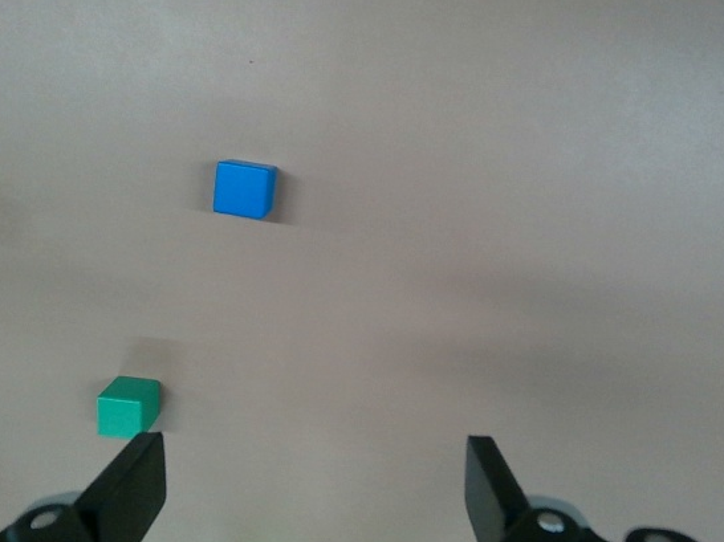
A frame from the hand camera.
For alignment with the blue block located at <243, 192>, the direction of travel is left.
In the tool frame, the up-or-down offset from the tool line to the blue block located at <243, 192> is 8.7 cm up.
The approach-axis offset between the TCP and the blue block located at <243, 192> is 33.9 cm.
